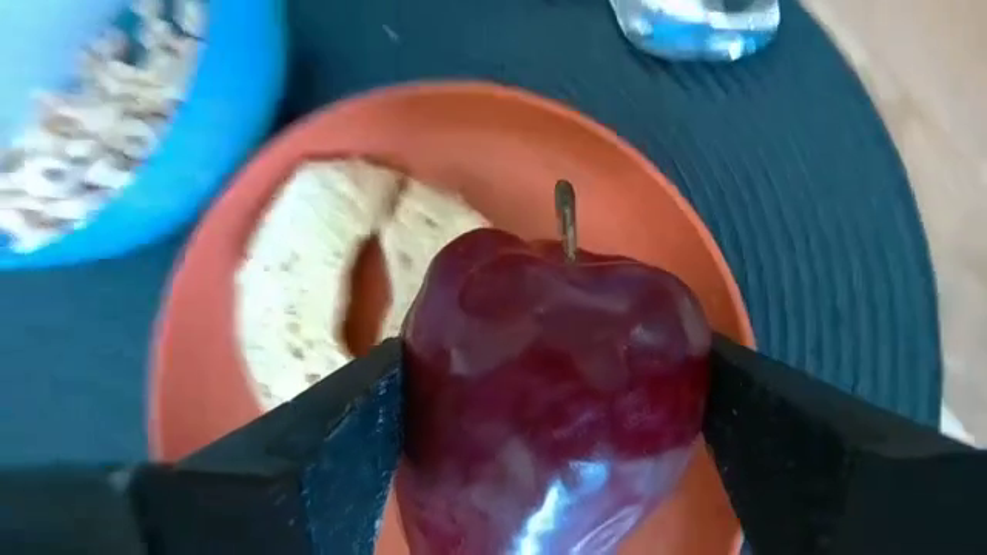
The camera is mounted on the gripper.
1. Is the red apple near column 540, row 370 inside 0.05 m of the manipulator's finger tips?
Yes.
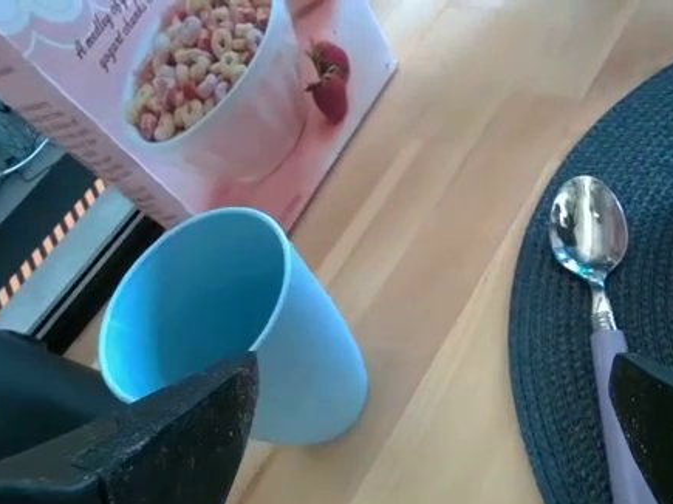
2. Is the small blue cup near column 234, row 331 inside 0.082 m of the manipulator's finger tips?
No.
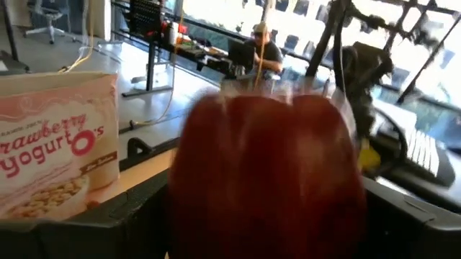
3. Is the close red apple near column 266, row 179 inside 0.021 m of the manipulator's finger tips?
No.
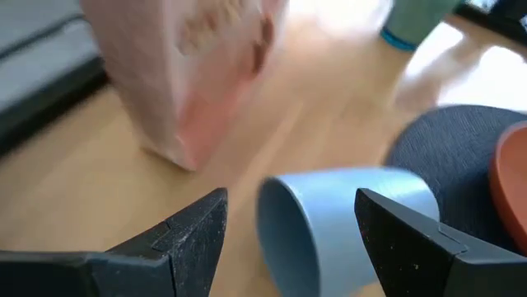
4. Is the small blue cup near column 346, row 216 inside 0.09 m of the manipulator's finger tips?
Yes.
